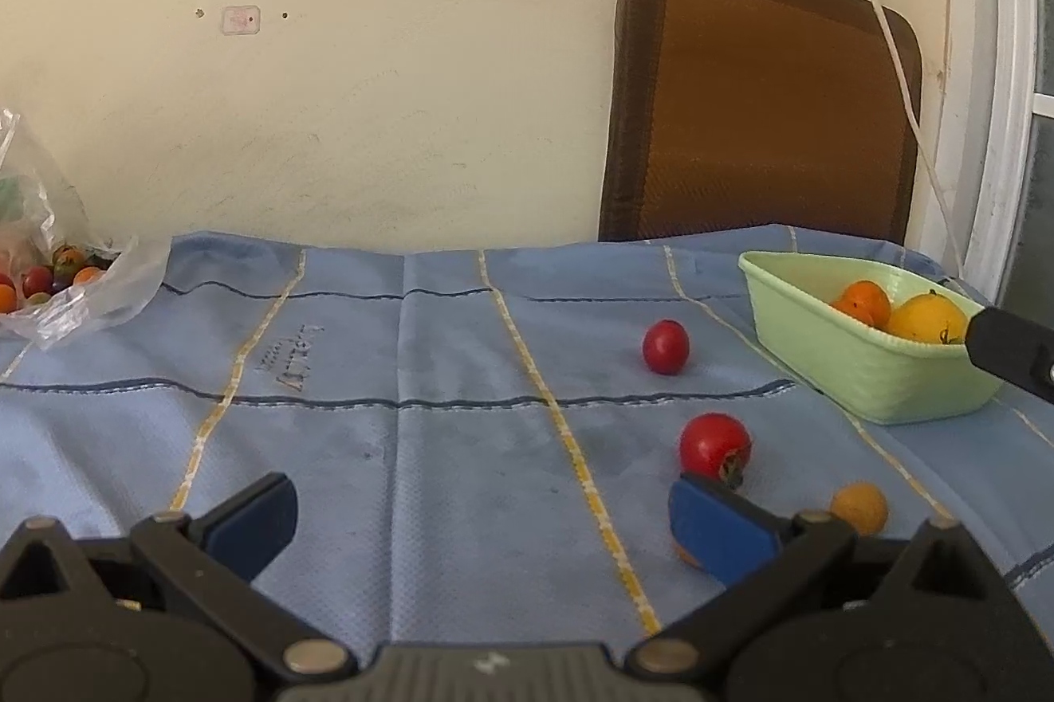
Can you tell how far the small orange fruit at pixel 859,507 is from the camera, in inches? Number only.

7.4

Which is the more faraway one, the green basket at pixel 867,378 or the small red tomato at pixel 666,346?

small red tomato

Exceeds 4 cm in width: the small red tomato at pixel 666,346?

Nope

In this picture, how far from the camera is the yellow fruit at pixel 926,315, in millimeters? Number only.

288

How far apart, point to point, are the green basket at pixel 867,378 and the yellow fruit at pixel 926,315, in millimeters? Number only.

82

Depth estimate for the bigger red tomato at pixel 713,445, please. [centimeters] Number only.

21.8

